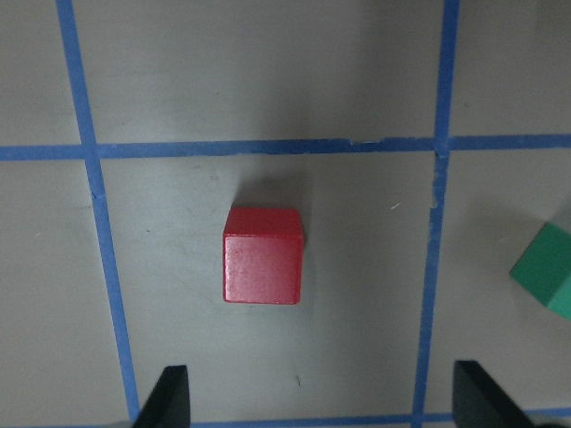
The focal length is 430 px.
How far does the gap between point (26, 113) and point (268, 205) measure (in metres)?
0.169

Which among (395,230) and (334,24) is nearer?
(334,24)

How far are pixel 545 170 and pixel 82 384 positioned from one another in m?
0.390

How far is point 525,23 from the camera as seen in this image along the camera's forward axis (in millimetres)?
271

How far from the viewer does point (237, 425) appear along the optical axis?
1.220 ft

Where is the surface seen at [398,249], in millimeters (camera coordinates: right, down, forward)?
(83, 27, 320)

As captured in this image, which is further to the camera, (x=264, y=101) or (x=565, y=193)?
(x=565, y=193)

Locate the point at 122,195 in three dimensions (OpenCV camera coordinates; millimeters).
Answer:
(-113, -13, 300)

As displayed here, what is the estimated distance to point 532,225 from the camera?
318mm

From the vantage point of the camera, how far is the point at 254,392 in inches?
14.18

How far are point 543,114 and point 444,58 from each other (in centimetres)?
8.0

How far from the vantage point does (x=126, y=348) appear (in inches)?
13.47

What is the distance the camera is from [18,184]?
0.295 meters

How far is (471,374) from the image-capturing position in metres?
0.132

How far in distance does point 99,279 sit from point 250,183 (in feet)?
0.445

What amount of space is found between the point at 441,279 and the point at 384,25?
18.6 centimetres

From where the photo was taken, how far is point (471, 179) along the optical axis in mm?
304

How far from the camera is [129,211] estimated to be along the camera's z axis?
30.4 cm

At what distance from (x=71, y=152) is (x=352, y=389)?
11.16 inches

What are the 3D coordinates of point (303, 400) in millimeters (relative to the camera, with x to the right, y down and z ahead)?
(15, 157, 364)

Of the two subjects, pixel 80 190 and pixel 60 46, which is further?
pixel 80 190

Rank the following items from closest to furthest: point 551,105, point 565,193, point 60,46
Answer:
point 60,46, point 551,105, point 565,193

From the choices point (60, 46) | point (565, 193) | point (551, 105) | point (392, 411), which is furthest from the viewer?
point (392, 411)
